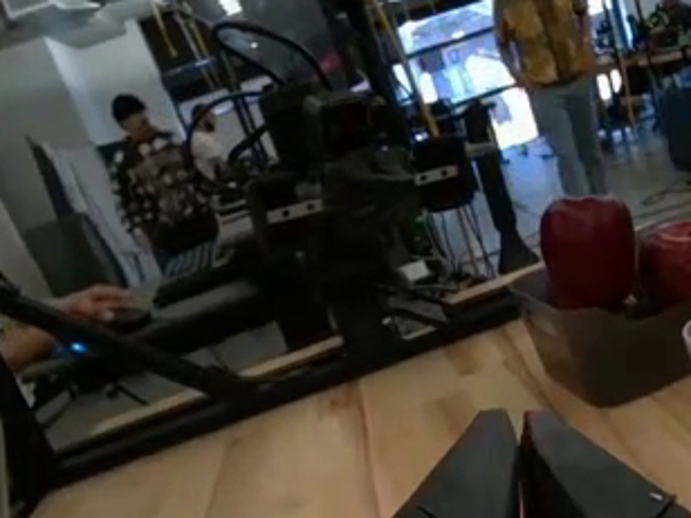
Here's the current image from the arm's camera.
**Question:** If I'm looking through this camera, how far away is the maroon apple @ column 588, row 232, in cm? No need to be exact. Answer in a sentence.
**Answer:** From the lens, the maroon apple @ column 588, row 232 is about 52 centimeters away.

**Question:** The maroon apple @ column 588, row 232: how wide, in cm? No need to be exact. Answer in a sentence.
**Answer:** A gripper closing on the maroon apple @ column 588, row 232 needs an opening of about 6 centimeters.

